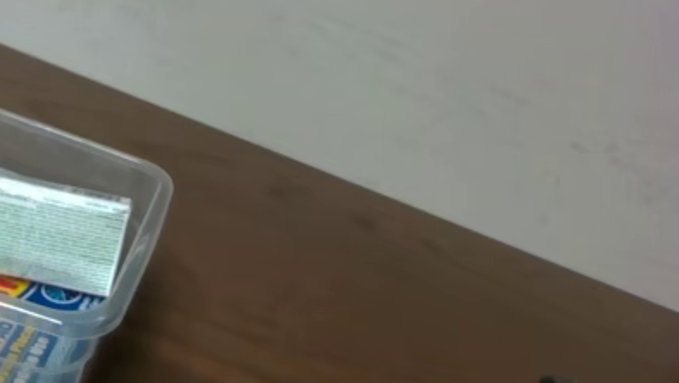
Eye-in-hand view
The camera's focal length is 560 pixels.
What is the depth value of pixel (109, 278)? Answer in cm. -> 26.7 cm
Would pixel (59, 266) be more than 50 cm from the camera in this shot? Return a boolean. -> False
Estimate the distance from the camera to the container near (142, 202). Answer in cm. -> 27.4 cm
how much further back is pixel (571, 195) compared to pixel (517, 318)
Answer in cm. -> 11.5 cm
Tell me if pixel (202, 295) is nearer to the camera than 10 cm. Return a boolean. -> False
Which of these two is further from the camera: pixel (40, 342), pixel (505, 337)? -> Pixel (505, 337)
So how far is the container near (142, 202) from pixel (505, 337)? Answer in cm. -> 34.6 cm
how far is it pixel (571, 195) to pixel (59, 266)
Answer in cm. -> 55.0 cm
